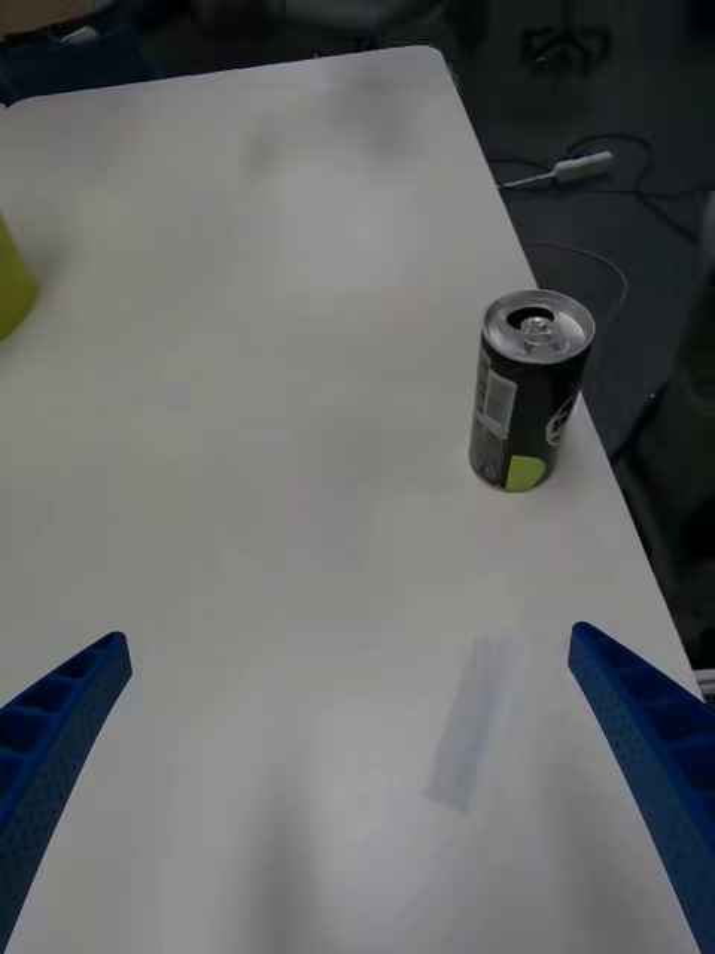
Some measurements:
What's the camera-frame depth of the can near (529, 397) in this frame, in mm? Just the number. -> 281
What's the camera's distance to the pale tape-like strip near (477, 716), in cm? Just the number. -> 27.4
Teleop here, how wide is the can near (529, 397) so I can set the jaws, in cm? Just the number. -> 5.0
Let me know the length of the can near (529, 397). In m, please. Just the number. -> 0.112
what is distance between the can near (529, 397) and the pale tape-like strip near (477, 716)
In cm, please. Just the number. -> 15.3
